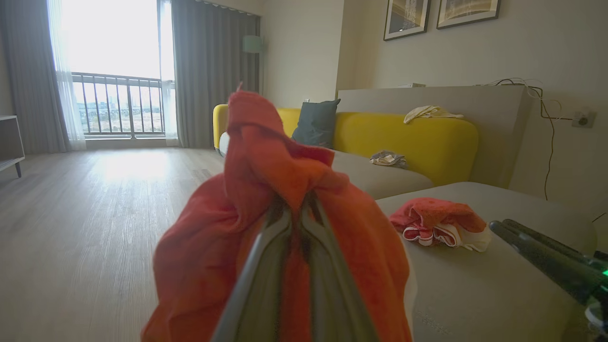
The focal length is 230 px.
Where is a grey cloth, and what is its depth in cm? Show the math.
Location: (214, 64)
Opposite edges: (175, 73), (258, 73)
Span in pixels = 258 - 175 = 83 px
Actual span ≈ 120.4 cm
Depth = focal length · actual span / span in pixels = 230 · 120.4 / 83 = 333.6 cm
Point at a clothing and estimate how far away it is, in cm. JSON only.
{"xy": [427, 110], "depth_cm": 142.3}
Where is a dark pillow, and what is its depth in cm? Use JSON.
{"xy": [313, 133], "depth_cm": 193.1}
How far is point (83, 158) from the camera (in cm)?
232.0
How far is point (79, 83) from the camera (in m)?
2.540
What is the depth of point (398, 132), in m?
1.484
